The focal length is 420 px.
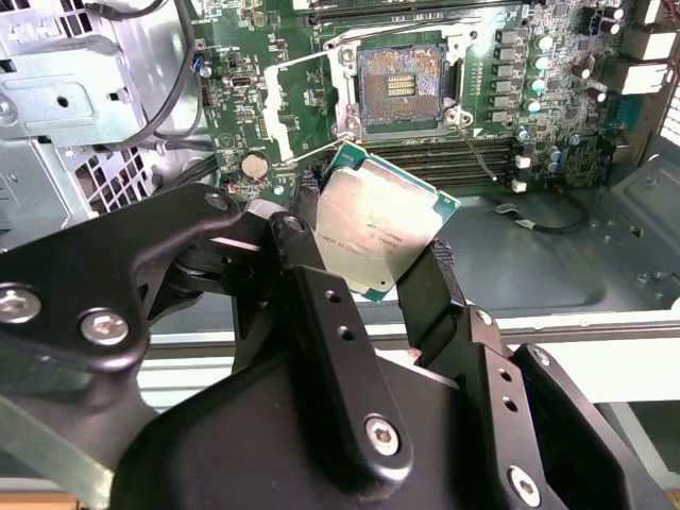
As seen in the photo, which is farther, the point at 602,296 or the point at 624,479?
the point at 602,296

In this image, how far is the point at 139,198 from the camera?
32.9 centimetres

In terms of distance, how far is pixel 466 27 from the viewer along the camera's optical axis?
26.9cm

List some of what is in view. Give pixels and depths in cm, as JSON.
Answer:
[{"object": "board", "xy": [553, 97], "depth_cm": 29.4}, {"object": "cpu", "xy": [372, 218], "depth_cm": 14.4}]

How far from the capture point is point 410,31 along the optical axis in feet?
0.890

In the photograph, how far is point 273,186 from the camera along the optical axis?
0.341 metres

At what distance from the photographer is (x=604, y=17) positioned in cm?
26.1

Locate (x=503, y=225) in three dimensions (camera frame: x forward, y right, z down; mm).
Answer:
(312, 122, -20)

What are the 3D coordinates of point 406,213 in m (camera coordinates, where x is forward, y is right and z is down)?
(0.144, 0.023, -0.014)

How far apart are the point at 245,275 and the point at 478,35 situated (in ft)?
0.804

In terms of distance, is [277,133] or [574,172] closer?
[277,133]

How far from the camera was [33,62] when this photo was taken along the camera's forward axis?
0.213 metres

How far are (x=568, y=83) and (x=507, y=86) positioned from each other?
0.045 meters

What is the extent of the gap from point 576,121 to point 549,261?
0.113 meters

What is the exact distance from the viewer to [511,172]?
31.8 cm

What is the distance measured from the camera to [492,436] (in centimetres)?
7.5

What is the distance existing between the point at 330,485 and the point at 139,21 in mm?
327
